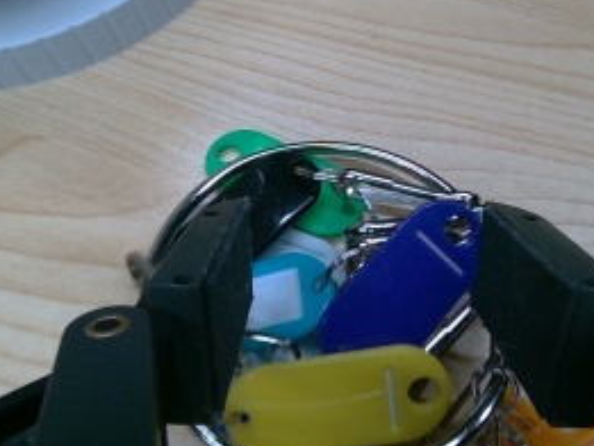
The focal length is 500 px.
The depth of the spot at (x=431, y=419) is 10.3cm.
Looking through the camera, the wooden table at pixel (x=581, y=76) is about 14.8cm away.
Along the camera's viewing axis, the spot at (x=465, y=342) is 12.0cm out.
